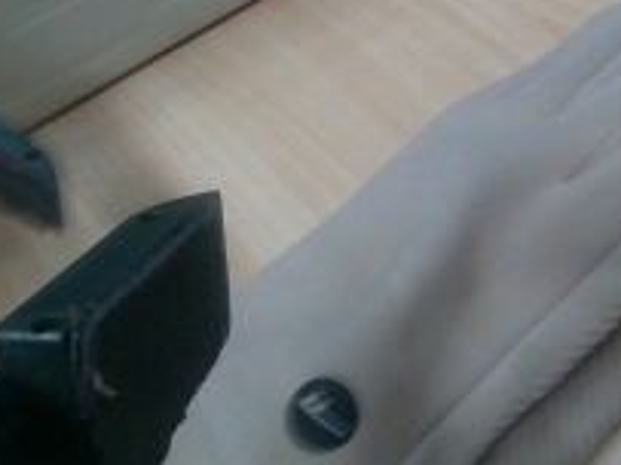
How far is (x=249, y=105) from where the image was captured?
0.856ft

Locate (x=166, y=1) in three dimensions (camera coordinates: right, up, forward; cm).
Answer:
(-5.7, 9.4, 28.1)

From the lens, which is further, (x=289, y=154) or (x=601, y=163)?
(x=289, y=154)

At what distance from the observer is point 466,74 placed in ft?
0.771

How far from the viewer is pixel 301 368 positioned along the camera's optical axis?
0.153 metres

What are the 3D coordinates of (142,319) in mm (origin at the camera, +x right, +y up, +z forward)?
(-18, -9, 77)

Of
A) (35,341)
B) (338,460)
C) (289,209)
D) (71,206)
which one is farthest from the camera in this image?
(71,206)

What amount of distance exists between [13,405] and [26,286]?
0.588 feet

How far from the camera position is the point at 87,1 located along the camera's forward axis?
0.869ft

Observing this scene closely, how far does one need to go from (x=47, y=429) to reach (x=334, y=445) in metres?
0.085

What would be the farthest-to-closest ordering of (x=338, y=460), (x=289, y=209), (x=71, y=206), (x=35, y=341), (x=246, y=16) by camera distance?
(x=246, y=16)
(x=71, y=206)
(x=289, y=209)
(x=338, y=460)
(x=35, y=341)

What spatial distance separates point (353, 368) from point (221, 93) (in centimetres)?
15.6

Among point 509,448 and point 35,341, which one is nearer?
point 35,341

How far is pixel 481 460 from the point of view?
0.154 metres

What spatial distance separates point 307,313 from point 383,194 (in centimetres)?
3.9

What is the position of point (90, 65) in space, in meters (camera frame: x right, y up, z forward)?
(-0.086, 0.067, 0.283)

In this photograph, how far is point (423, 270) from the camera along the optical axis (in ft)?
0.497

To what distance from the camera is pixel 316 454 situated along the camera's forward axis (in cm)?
14.5

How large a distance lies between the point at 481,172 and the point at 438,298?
0.107 ft

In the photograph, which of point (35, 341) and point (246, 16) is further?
point (246, 16)

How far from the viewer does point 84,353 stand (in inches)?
2.69

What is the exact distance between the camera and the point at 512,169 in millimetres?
157
